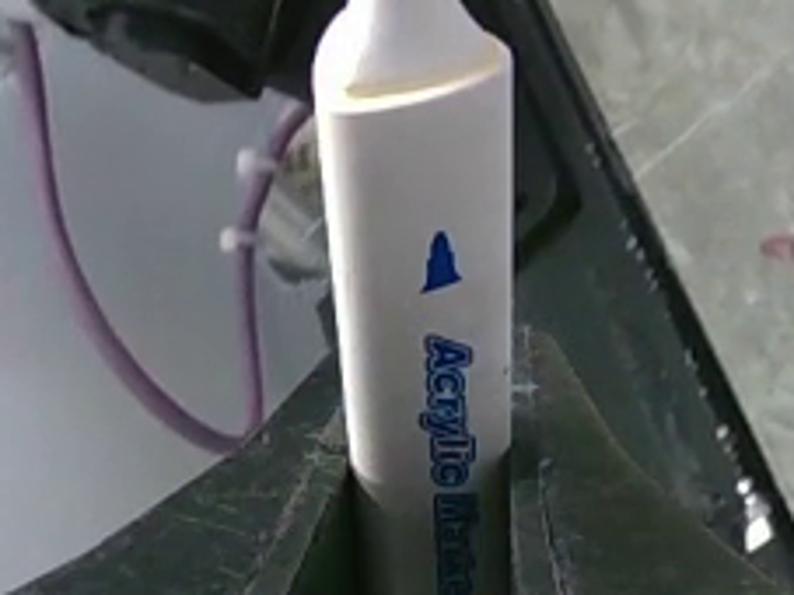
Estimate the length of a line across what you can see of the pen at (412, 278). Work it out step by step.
Real size ≈ 1.3 cm
Opposite edges: (334, 285), (512, 271)
Size in pixels = √((512 − 334)² + (285 − 271)²) = 179 px
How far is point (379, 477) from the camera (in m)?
0.106
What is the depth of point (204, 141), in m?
0.590
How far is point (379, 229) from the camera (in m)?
0.095
